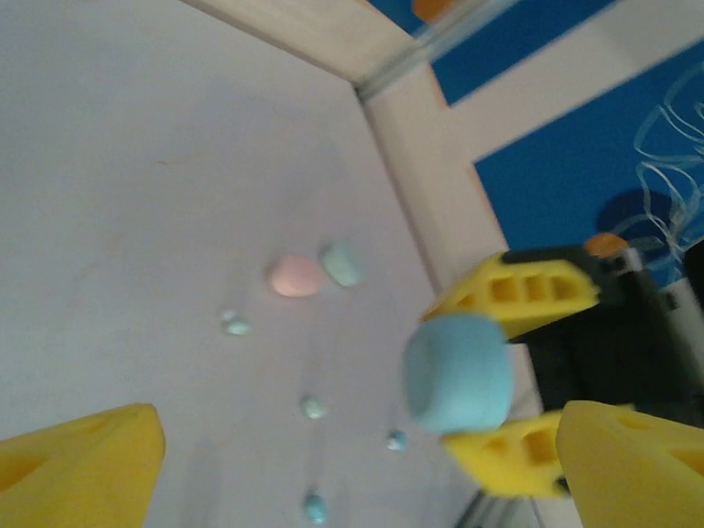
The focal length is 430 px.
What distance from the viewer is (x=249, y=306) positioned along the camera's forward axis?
41.4cm

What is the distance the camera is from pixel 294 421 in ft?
1.320

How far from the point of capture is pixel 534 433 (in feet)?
0.481

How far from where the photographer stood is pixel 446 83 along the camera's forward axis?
2.579 feet

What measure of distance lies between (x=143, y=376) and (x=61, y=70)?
0.260 metres

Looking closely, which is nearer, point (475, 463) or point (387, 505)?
point (475, 463)

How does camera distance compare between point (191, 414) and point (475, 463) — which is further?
point (191, 414)

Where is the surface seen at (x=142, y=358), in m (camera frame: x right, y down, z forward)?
(-0.155, 0.071, 0.317)

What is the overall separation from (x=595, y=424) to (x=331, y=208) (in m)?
0.525

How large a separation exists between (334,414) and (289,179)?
28.4 centimetres

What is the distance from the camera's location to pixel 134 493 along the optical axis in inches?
3.26

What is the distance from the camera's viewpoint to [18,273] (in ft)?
0.904

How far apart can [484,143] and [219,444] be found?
640 mm

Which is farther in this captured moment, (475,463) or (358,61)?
(358,61)

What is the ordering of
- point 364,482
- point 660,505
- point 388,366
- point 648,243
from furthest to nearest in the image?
point 648,243 → point 388,366 → point 364,482 → point 660,505

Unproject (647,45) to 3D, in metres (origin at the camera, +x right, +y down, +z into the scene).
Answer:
(0.425, -0.312, 0.619)

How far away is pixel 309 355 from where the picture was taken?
0.451 meters

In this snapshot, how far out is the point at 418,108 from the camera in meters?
0.819

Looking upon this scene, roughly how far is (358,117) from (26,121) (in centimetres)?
54.1

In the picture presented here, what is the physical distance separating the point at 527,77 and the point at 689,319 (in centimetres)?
64.5

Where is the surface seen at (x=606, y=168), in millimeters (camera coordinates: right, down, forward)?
(387, -142, 655)

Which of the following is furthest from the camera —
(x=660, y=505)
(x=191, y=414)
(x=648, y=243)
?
(x=648, y=243)

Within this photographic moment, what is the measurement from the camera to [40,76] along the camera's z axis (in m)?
0.338
